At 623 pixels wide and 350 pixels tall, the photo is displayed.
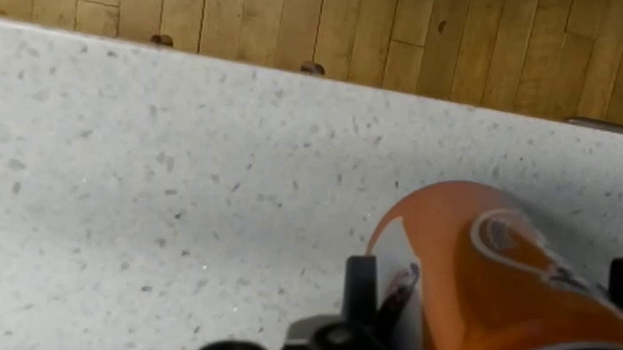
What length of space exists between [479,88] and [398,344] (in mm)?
1026

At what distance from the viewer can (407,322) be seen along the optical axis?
0.142 m

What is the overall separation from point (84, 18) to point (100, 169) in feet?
2.942

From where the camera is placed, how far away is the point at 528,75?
43.81 inches

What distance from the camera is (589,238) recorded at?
21.9 centimetres

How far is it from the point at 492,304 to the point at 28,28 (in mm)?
147

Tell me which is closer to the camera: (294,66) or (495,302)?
(495,302)

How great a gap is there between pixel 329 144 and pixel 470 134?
0.149 ft

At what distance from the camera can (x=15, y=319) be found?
0.678 feet

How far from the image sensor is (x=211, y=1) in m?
1.043

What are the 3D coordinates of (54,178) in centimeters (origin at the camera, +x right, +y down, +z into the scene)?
(-7.4, 0.1, 20.0)

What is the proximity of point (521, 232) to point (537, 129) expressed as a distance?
0.201 feet

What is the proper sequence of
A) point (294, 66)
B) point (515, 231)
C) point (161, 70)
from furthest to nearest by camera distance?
point (294, 66), point (161, 70), point (515, 231)

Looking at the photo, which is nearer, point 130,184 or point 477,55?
point 130,184

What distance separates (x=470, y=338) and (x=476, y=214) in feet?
0.180

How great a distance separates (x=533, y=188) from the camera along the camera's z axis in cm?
21.4

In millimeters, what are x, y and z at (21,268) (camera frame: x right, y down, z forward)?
(-86, 28, 204)

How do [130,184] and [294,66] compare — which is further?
[294,66]

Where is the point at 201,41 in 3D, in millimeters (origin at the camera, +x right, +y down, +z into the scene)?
(-166, -203, 1055)

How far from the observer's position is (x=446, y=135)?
0.682ft

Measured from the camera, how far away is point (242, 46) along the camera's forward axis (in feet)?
3.488

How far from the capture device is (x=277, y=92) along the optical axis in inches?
7.92

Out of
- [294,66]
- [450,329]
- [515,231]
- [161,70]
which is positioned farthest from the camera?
[294,66]
